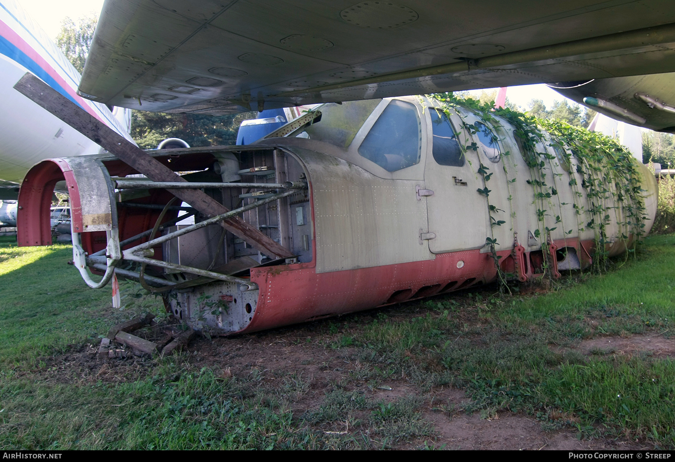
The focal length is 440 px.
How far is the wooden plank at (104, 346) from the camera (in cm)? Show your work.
Edge pixels: (105, 337), (102, 358)
Physical size ≈ 20.9 cm
Apparent size = √((105 - 102)² + (358 - 337)²) = 21 px
Distance = focal length · physical size / apparent size = 440 · 20.9 / 21 = 437.9 cm
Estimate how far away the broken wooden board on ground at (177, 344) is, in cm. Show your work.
Edge pixels: (161, 352), (194, 333)
Physical size ≈ 38.2 cm
Apparent size = √((194 - 161)² + (352 - 333)²) = 38 px
Distance = focal length · physical size / apparent size = 440 · 38.2 / 38 = 442.3 cm
